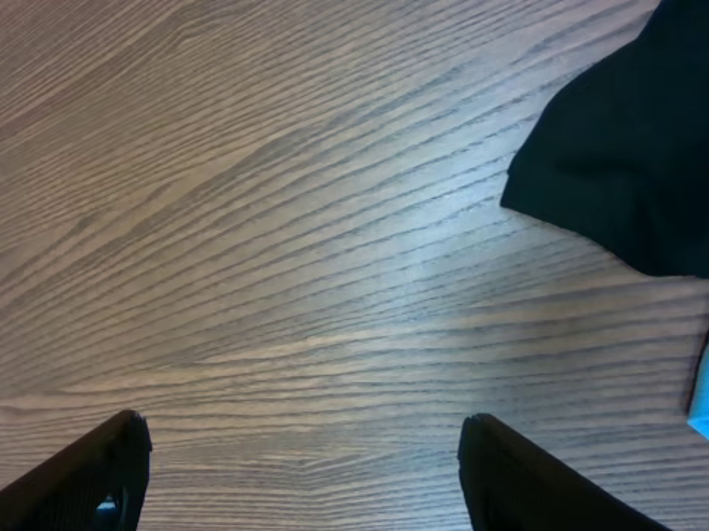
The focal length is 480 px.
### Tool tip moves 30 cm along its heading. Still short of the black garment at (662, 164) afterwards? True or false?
False

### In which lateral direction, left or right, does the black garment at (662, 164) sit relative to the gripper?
right

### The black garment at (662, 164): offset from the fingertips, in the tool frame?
Right by 15.3 cm, up by 2.6 cm, forward by 13.1 cm

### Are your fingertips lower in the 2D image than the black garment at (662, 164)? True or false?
True

